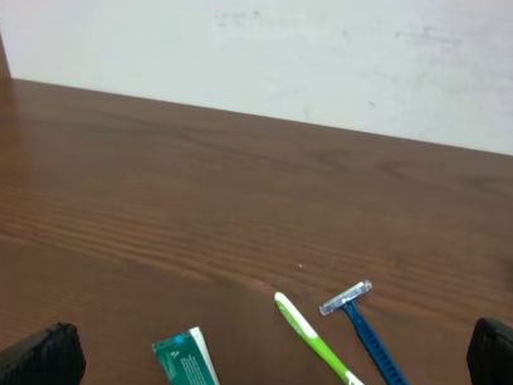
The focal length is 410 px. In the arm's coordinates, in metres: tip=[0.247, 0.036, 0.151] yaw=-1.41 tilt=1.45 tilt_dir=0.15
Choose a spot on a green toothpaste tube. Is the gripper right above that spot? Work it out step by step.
Green toothpaste tube: at (182, 354)
Where the gripper would land: below the image
Error right in the image ≈ -0.037 m
Error up in the image ≈ 0.104 m
Image right, in the arm's axes = (cos(yaw), sin(yaw)) = (cos(-1.41), sin(-1.41)) = (0.160, -0.987)
Image up, in the arm's axes = (-sin(yaw), cos(yaw)) = (0.987, 0.160)
Move = error right × image right + error up × image up = -0.037 × (0.160, -0.987) + 0.104 × (0.987, 0.160) = (0.097, 0.053) m
New position = tip + move = (0.247, 0.036) + (0.097, 0.053) = (0.344, 0.089) m
Length of the move = √(0.097² + 0.053²) = 0.111 m
Lined up (within 0.02 m)? 0.111 ≥ 0.02, so no
